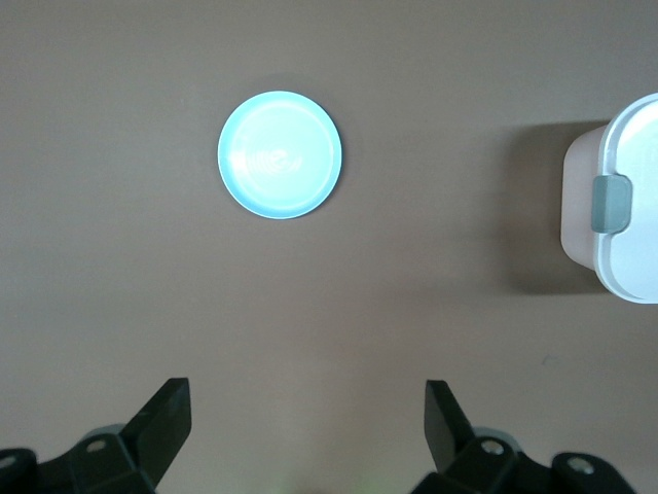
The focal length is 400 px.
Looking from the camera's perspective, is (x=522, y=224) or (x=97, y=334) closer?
(x=522, y=224)

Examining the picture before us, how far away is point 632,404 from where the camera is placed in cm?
64.3

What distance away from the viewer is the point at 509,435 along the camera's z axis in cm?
66.1

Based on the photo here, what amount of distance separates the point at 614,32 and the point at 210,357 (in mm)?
779

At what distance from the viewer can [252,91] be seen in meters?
0.59

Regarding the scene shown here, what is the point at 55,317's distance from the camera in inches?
26.08

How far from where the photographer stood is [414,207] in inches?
23.96

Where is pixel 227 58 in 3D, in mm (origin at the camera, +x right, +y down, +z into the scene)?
(-155, -286, 586)

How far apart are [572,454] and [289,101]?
564 millimetres

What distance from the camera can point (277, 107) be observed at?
58.5 centimetres

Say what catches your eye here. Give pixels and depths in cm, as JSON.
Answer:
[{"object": "round light-blue plate", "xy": [279, 153], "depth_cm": 59.9}, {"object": "white lidded box", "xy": [628, 195], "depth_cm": 44.1}, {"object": "brown table", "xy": [123, 309], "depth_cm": 65.5}]

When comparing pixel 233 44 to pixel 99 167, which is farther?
pixel 99 167

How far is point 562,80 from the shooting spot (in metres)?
0.57

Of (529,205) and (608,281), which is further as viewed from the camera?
(529,205)

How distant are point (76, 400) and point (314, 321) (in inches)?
17.40

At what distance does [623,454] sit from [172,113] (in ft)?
2.99

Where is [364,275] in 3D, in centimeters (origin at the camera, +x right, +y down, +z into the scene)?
(5.1, 3.8, 62.8)

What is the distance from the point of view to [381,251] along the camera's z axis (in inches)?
24.47
